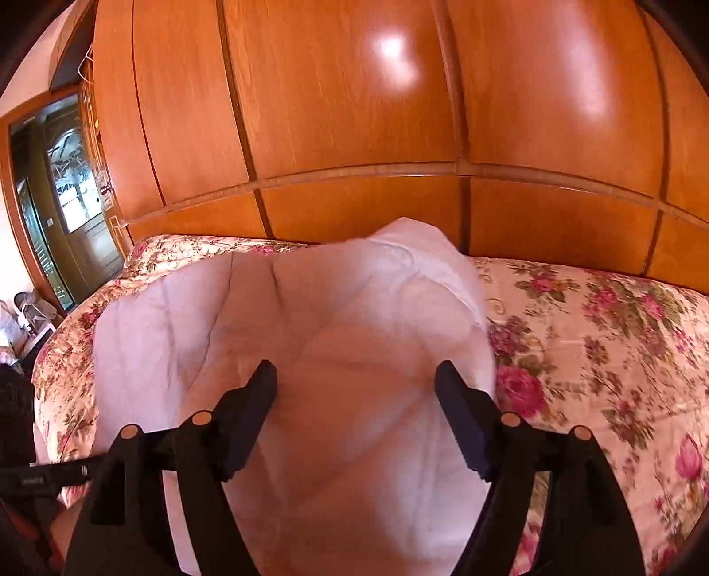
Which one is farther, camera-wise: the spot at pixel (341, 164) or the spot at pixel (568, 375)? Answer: The spot at pixel (341, 164).
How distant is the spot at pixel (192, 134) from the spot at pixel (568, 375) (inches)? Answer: 27 inches.
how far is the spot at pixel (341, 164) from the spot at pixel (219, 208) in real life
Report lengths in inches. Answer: 12 inches.
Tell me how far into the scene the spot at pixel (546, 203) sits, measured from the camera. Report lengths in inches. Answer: 12 inches.
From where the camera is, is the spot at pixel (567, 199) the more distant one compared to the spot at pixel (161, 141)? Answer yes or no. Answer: No.
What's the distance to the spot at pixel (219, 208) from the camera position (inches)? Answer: 20 inches.
